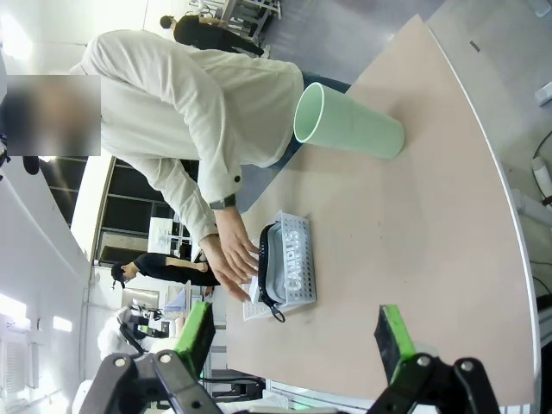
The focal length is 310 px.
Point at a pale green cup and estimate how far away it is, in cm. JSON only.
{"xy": [332, 121], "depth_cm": 35.1}
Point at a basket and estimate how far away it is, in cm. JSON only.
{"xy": [299, 285], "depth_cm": 58.5}
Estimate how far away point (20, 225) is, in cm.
297.3
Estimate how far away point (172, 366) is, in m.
0.10
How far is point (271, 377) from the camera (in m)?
0.73
